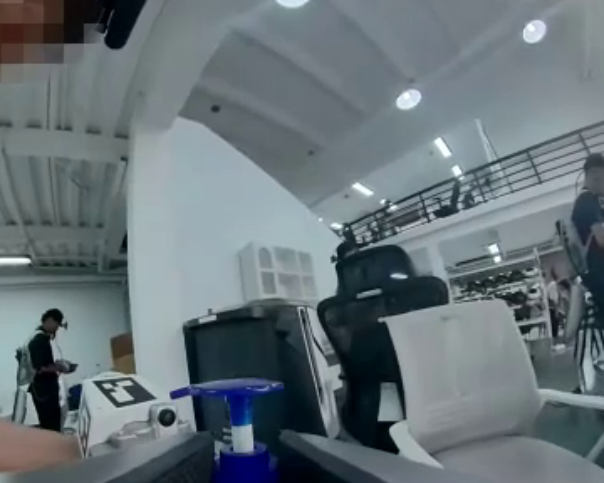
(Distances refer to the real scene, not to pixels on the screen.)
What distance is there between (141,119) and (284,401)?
186.7 centimetres

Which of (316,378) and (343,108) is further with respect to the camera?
(343,108)

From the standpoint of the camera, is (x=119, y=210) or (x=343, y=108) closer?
(x=119, y=210)

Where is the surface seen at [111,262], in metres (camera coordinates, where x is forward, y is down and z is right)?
(3.264, 0.183, -2.916)

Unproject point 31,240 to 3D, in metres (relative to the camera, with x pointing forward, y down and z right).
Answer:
(2.091, -0.252, -3.240)

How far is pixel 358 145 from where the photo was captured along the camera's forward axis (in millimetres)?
6169

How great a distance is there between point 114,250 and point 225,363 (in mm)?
3011

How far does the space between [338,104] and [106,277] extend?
572.8 centimetres

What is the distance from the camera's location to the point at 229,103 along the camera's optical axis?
5025 millimetres

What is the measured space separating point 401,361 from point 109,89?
7.277 feet

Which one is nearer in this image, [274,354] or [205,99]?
[274,354]

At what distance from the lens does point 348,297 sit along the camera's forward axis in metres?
0.982

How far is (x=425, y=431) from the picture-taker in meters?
0.565

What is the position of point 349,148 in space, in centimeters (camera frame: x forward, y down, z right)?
(623.2, -220.8, 115.1)

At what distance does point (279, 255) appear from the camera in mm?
2919

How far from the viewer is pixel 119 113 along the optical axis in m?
1.598

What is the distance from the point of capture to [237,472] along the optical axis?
0.065 m

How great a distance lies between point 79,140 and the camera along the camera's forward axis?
5.004ft

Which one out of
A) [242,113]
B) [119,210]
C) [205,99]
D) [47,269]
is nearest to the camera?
[119,210]

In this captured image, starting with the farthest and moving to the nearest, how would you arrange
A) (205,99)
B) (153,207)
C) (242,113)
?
(242,113), (205,99), (153,207)

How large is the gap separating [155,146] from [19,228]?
2.381 metres

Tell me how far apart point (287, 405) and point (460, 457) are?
0.700 metres

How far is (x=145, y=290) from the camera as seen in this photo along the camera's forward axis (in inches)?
43.60
